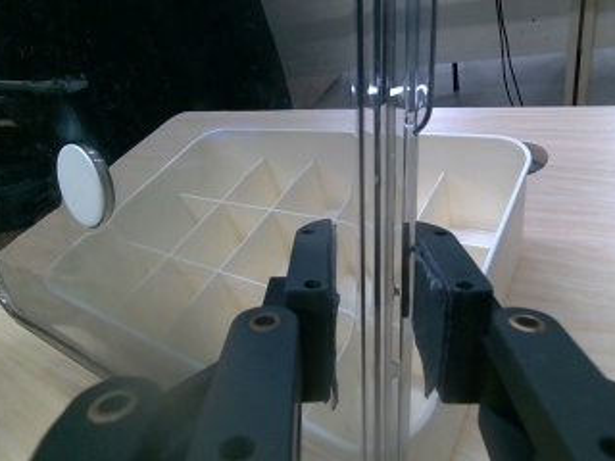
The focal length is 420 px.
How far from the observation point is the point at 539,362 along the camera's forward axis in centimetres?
5.9

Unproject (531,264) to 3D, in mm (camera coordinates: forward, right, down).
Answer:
(264, 147, 22)

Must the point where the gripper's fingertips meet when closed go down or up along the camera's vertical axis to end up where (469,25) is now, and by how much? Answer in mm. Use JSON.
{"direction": "up", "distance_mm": 691}

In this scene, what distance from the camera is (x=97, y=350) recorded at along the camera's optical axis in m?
0.220

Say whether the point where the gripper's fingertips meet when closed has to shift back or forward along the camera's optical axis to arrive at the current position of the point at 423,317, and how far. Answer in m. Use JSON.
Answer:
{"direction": "back", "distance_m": 0.027}

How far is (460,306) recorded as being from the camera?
72mm

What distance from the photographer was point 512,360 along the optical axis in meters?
0.061

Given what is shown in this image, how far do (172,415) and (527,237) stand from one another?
0.279 metres

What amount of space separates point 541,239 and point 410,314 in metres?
0.230

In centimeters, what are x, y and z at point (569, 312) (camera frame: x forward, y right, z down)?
(23.2, 15.2, 4.7)

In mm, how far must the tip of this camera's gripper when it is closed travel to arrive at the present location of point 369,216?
30

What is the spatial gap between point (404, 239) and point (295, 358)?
0.037 meters

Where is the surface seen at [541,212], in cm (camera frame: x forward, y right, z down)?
(29.2, 17.0, -1.3)

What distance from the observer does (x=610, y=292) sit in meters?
0.232

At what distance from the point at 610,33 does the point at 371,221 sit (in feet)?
4.931

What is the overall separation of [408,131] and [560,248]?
24.0cm

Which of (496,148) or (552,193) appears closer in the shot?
(496,148)

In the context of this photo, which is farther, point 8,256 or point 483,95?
point 483,95

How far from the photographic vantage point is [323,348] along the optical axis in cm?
7.7

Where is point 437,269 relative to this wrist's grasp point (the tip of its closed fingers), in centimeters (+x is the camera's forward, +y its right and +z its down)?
(-3.0, 1.0, 0.1)

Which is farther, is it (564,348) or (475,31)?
(475,31)

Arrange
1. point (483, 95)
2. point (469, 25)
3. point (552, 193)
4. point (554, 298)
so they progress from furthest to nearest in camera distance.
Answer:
point (483, 95) > point (469, 25) > point (552, 193) > point (554, 298)

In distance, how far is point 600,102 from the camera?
139.5 centimetres

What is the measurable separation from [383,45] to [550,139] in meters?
0.338

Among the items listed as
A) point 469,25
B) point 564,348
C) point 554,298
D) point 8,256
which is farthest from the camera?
point 469,25

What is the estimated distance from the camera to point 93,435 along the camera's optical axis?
0.180ft

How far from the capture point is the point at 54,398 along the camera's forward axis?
0.322 m
